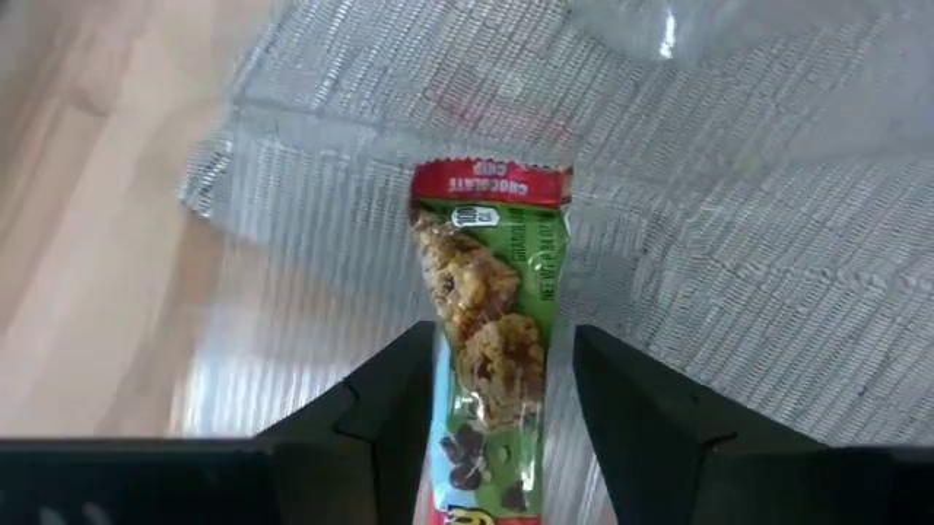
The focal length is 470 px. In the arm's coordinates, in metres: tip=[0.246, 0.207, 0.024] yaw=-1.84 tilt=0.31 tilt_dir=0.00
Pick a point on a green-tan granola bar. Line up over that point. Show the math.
Green-tan granola bar: at (489, 293)
Spot straight below the gripper: (513, 349)
Error right in the picture ≈ -0.005 m
Error up in the picture ≈ 0.014 m
Picture right, in the arm's axes = (cos(yaw), sin(yaw)) = (cos(-1.84), sin(-1.84)) = (-0.266, -0.964)
Picture up, in the arm's axes = (-sin(yaw), cos(yaw)) = (0.964, -0.266)
Move = error right × picture right + error up × picture up = -0.005 × (-0.266, -0.964) + 0.014 × (0.964, -0.266) = (0.015, 0.001) m
Goal = tip + move = (0.246, 0.207) + (0.015, 0.001) = (0.261, 0.208) m
Distance to move = √(0.015² + 0.001²) = 0.015 m
Lined up before moving (within 0.02 m)? 0.015 < 0.02, so yes
